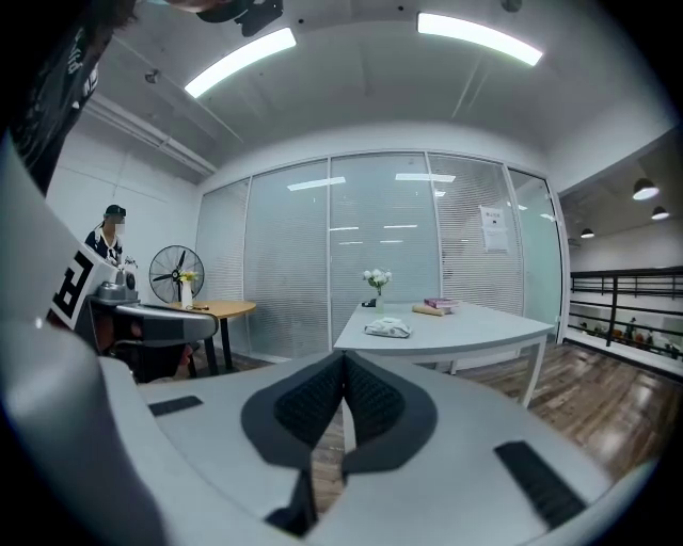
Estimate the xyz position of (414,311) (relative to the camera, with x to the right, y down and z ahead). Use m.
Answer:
(0.498, 0.271, 1.074)

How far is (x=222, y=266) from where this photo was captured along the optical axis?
192.5 cm

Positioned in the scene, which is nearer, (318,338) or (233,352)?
(318,338)

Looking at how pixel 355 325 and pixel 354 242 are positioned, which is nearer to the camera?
pixel 355 325

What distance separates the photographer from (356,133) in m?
1.656

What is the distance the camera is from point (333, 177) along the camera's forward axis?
65.84 inches

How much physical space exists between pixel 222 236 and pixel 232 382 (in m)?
2.589

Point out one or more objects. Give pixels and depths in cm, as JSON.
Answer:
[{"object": "pack", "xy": [385, 328], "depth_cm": 63.5}]

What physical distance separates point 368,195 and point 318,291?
1.142m

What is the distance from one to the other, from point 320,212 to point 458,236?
147.2cm

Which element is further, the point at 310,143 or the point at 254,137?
the point at 254,137

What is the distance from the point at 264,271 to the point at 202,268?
1.077 metres

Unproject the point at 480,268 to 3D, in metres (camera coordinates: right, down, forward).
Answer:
(1.420, -0.058, 1.387)

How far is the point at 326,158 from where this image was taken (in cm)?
169.0

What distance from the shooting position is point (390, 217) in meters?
1.552

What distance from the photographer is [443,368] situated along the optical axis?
1.404 meters

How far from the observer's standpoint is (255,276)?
1.811 metres

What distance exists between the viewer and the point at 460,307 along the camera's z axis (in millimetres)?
1092
